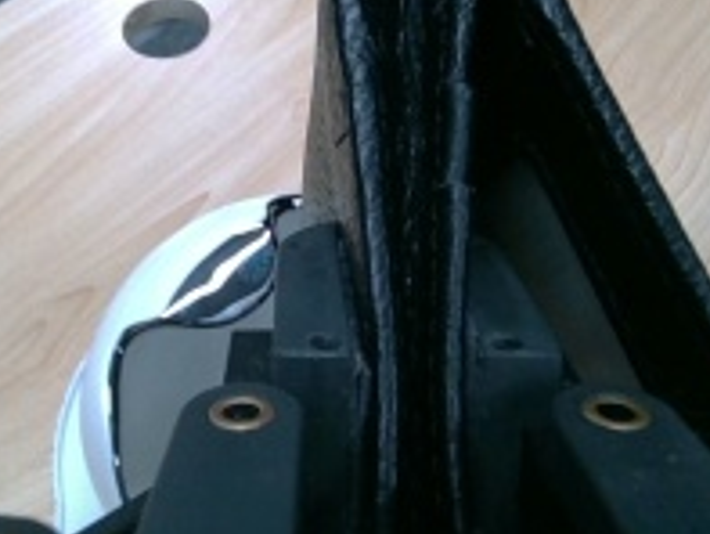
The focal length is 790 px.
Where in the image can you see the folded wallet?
[441,153]

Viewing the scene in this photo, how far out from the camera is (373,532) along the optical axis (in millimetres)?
79

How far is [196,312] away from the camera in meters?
0.22

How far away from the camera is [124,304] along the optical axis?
8.96 inches

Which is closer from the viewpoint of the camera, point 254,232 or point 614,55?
point 254,232

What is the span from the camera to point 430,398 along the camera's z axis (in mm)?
81

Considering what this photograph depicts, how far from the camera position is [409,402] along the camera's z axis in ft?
0.27

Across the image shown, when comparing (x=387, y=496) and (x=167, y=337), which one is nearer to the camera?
(x=387, y=496)

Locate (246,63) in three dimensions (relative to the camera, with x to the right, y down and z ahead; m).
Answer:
(-0.060, -0.111, 0.422)

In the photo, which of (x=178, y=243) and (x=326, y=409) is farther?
(x=178, y=243)

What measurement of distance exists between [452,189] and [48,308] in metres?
0.30

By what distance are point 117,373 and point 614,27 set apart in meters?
0.36

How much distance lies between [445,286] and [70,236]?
314mm

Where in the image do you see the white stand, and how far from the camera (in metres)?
(88,431), 0.225 metres

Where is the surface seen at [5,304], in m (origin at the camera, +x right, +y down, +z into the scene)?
(-0.158, 0.017, 0.343)

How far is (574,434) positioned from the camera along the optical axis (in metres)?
0.07

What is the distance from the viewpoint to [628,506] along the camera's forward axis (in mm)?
62

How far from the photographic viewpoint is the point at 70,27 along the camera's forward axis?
42.9 cm
